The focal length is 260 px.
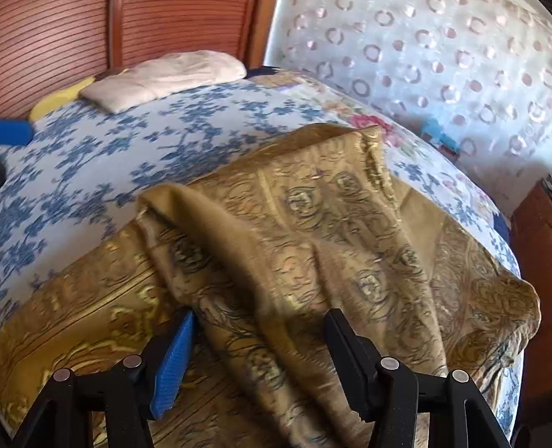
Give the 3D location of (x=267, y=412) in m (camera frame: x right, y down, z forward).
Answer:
(-0.003, 0.075, 0.083)

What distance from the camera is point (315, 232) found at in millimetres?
156

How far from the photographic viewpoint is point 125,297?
0.103 metres

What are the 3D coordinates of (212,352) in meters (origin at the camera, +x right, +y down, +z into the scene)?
(-0.027, 0.056, 0.100)

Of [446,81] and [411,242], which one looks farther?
[446,81]

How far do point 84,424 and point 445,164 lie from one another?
4.533ft

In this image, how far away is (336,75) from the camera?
177.7 cm

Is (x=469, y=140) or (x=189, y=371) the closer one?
(x=189, y=371)

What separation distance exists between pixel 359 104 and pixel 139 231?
135.2 centimetres

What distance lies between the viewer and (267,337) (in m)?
0.100

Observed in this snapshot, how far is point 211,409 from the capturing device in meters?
0.083

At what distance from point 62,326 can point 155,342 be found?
0.197 ft

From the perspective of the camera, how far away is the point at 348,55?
161.5cm

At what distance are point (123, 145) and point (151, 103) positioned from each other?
10.4 cm

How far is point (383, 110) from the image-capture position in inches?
67.87

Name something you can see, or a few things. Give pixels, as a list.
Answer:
- wooden panel wall (59, 32)

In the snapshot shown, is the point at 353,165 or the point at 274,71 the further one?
the point at 274,71

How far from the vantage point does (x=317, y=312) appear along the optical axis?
0.112 metres
